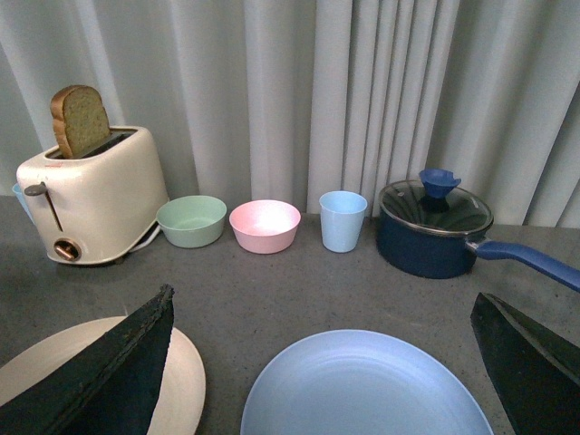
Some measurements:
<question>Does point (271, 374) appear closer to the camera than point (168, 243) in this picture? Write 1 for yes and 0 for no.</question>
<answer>1</answer>
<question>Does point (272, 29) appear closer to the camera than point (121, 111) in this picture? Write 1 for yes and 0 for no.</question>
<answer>1</answer>
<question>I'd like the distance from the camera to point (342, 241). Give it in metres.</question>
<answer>0.58 meters.</answer>
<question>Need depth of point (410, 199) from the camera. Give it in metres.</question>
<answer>0.57 meters.</answer>
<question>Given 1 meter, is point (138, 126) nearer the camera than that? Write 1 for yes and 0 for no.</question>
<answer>1</answer>
